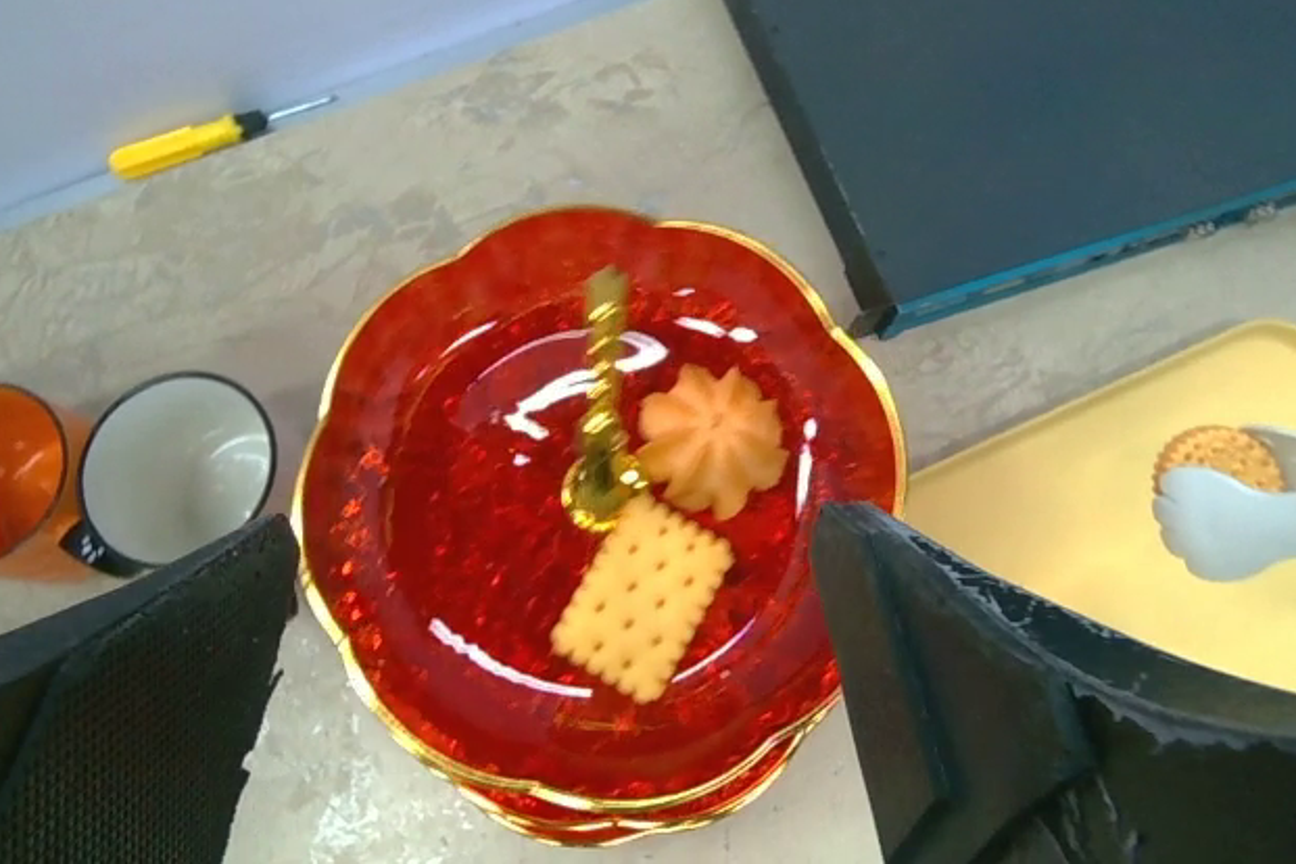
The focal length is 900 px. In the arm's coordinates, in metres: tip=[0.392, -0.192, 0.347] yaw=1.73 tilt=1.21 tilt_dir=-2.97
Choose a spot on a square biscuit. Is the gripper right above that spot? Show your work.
Square biscuit: at (643, 597)
Going straight down, the gripper lands at: (594, 601)
Gap right in the image: about 0.013 m
Gap up in the image: about 0.001 m
Image right, in the arm's axes = (cos(yaw), sin(yaw)) = (cos(1.73), sin(1.73)) = (-0.159, 0.987)
Image up, in the arm's axes = (-sin(yaw), cos(yaw)) = (-0.987, -0.159)
Move = gap right * image right + gap up * image up = 0.013 * (-0.159, 0.987) + 0.001 * (-0.987, -0.159) = (-0.003, 0.013) m
Goal = tip + move = (0.392, -0.192) + (-0.003, 0.013) = (0.389, -0.179) m
Distance to move = sqrt((-0.003)^2 + 0.013^2) = 0.013 m
Lined up (within 0.02 m)? 0.013 < 0.02, so yes
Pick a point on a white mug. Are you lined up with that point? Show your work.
White mug: at (182, 441)
Going straight down, the gripper lands at: (594, 601)
Gap right in the image: about -0.209 m
Gap up in the image: about 0.098 m
Image right, in the arm's axes = (cos(yaw), sin(yaw)) = (cos(1.73), sin(1.73)) = (-0.159, 0.987)
Image up, in the arm's axes = (-sin(yaw), cos(yaw)) = (-0.987, -0.159)
Move = gap right * image right + gap up * image up = -0.209 * (-0.159, 0.987) + 0.098 * (-0.987, -0.159) = (-0.063, -0.222) m
Goal = tip + move = (0.392, -0.192) + (-0.063, -0.222) = (0.329, -0.414) m
Distance to move = sqrt((-0.063)^2 + (-0.222)^2) = 0.231 m
Lined up (within 0.02 m)? 0.231 >= 0.02, so no
